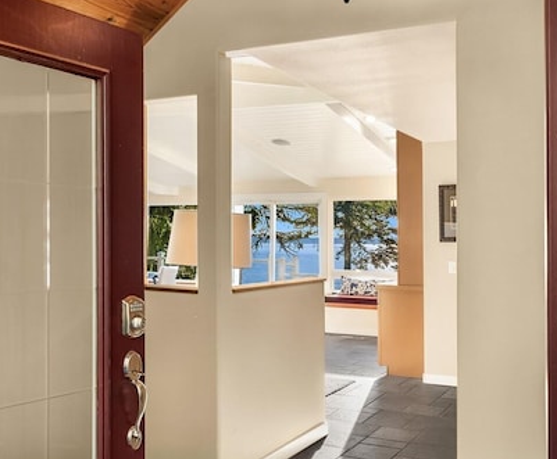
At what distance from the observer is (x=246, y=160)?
10755 millimetres

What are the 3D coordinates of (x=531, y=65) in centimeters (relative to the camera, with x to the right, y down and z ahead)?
(106, -68, 272)

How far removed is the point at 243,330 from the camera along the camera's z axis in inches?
143

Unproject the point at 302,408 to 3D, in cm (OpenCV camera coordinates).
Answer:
(16, 120, 427)

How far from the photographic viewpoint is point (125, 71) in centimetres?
207

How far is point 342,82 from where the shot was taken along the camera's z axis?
4140 millimetres

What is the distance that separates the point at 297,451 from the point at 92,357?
2509 millimetres

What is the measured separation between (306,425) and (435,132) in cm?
291

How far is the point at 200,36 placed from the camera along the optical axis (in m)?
3.58

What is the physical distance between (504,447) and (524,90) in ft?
5.04

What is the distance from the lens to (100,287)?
6.51 ft

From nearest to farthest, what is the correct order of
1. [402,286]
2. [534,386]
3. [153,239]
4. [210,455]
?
1. [534,386]
2. [210,455]
3. [402,286]
4. [153,239]

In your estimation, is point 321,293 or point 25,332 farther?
point 321,293

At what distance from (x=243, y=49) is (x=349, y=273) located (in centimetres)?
771

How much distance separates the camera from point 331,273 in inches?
432

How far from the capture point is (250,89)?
7.63m

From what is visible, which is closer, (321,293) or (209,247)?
(209,247)

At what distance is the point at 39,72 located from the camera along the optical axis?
6.17 feet

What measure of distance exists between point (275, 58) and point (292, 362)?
6.14 feet

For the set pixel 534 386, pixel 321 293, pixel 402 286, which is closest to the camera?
pixel 534 386

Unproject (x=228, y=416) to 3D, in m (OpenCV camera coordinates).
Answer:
(-0.27, 1.02, 3.48)

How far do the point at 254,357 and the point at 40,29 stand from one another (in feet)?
7.74
